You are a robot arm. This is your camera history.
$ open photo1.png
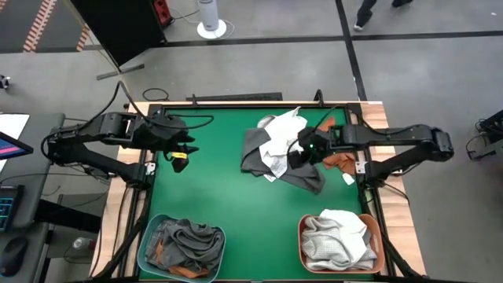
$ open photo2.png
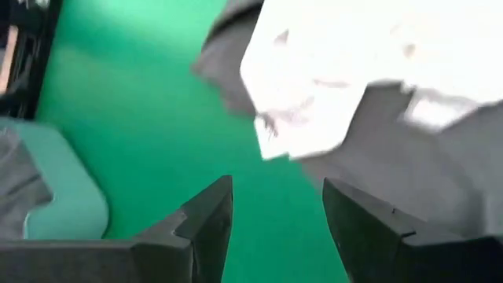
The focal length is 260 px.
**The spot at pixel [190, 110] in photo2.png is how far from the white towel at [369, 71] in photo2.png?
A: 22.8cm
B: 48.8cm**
A: 22.8cm

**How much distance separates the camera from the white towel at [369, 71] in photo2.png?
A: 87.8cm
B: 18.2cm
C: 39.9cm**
B: 18.2cm

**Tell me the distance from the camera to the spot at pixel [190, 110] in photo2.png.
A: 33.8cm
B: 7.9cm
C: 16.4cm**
A: 33.8cm

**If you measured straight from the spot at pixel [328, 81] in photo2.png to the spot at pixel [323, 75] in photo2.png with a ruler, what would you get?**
0.6cm

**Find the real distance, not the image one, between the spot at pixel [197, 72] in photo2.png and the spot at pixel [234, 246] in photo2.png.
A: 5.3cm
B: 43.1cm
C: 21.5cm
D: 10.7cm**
C: 21.5cm

